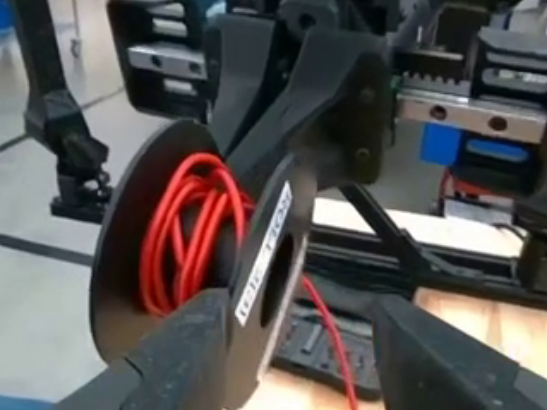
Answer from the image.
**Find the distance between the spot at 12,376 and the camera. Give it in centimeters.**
147.4 cm

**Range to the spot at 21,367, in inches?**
59.3 in

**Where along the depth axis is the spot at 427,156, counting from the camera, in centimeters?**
198.6 cm

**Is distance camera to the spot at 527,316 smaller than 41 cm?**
No

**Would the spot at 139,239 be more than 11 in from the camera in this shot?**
No

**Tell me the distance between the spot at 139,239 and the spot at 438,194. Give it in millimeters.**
2454 mm

